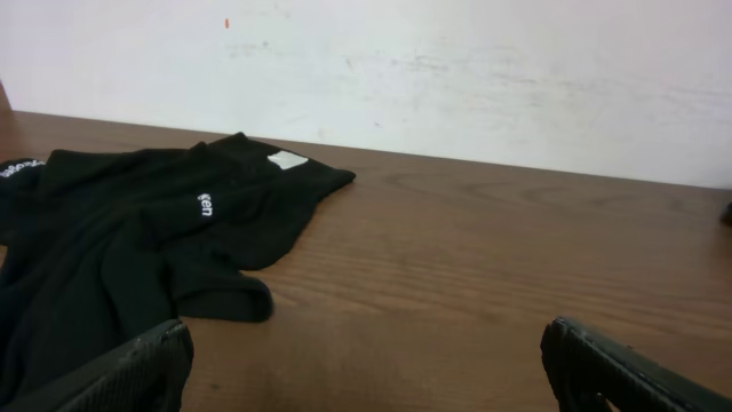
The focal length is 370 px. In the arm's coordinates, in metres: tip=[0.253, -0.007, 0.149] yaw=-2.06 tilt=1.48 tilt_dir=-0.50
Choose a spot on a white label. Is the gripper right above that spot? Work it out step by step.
White label: pixel (286, 159)
Spot straight below the gripper: below the picture
Gap right in the picture ≈ -0.094 m
Gap up in the picture ≈ 0.403 m
Picture right, in the arm's axes = (cos(yaw), sin(yaw)) = (cos(-2.06), sin(-2.06)) = (-0.470, -0.883)
Picture up, in the arm's axes = (-sin(yaw), cos(yaw)) = (0.883, -0.470)
Move = gap right × picture right + gap up × picture up = -0.094 × (-0.470, -0.883) + 0.403 × (0.883, -0.470) = (0.400, -0.106) m
Goal = tip + move = (0.253, -0.007) + (0.400, -0.106) = (0.653, -0.113) m
Distance to move = √(0.400² + (-0.106)²) = 0.414 m
Lined up (within 0.02 m)? 0.414 ≥ 0.02, so no
